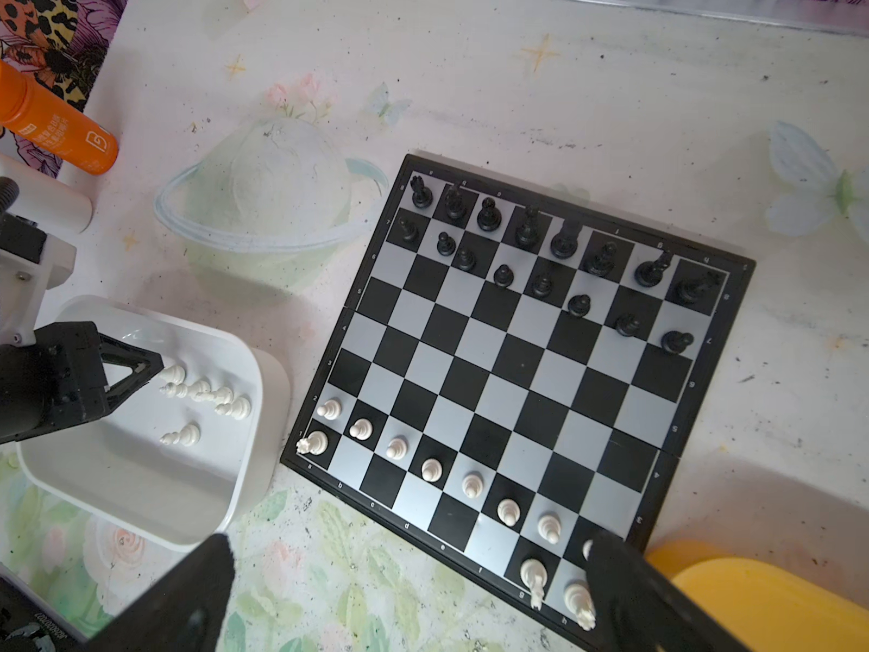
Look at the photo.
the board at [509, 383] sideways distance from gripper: Right: 0.081 m
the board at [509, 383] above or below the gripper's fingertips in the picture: Above
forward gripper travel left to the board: 0.182 m
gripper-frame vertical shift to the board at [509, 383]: Down: 0.069 m
